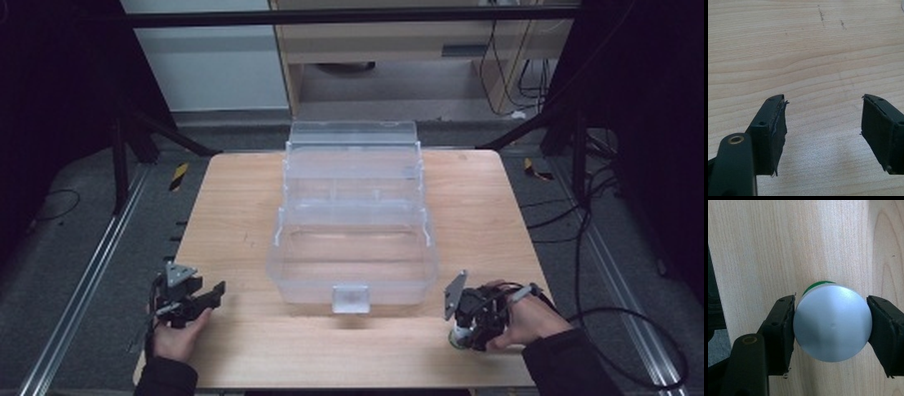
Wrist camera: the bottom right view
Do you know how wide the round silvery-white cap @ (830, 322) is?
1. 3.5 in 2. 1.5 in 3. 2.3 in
2
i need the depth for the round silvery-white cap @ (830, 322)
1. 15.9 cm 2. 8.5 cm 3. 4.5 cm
2
